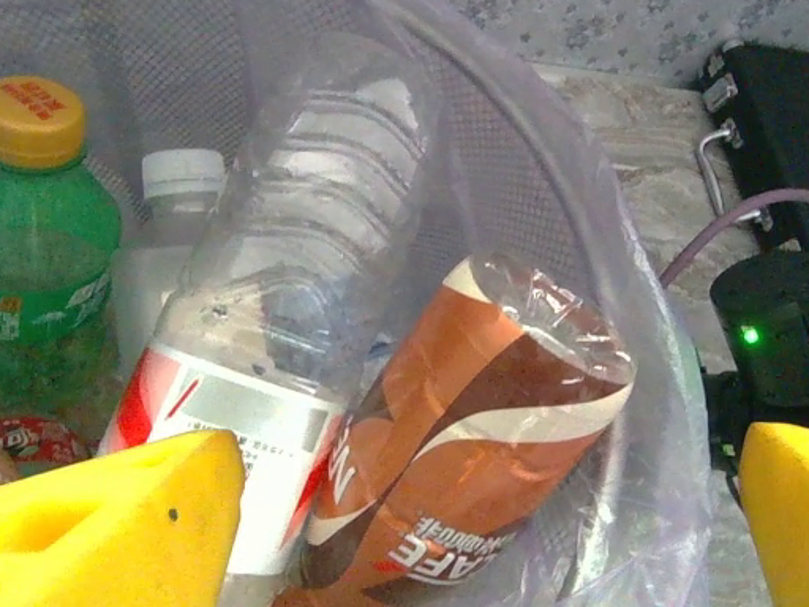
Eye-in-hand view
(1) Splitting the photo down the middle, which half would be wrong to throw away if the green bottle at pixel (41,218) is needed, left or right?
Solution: Left
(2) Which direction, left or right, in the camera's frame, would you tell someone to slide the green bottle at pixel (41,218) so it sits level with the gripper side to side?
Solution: Right
